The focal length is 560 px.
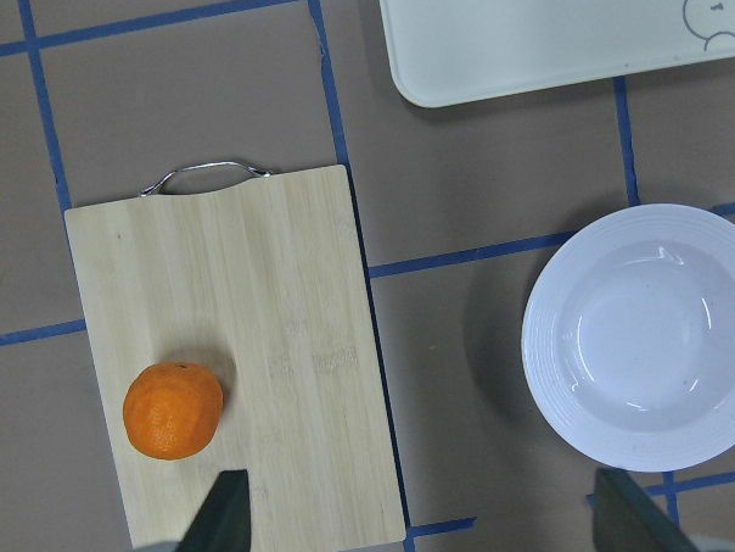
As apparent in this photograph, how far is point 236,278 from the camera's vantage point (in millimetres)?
481

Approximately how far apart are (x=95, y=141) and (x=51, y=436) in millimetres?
265

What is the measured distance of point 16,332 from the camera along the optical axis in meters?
0.499

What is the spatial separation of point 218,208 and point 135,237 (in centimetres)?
7.4

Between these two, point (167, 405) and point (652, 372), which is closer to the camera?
point (167, 405)

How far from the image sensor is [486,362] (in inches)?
19.64

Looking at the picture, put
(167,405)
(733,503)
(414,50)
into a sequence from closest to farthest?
(167,405) → (414,50) → (733,503)

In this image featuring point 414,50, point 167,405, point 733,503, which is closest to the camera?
point 167,405

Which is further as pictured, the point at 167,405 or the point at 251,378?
the point at 251,378

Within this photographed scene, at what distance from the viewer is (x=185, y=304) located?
19.01 inches

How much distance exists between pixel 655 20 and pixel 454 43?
170 millimetres

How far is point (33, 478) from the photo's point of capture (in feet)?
1.677

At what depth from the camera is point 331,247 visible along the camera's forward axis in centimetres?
48.1

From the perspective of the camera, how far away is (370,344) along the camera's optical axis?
488 millimetres

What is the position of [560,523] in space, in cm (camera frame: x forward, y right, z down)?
(51.2, 17.7, 22.7)

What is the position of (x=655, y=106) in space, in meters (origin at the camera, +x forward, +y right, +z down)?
(0.477, 0.246, -0.145)

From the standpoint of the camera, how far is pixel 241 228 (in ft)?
1.569

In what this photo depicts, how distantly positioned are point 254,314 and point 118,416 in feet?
0.490

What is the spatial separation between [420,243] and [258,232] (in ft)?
0.456

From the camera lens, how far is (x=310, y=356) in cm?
48.8

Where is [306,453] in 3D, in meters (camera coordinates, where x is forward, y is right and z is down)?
(0.495, -0.054, 0.156)

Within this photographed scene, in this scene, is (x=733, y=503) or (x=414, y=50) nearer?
(x=414, y=50)

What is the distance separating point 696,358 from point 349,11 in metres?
0.424
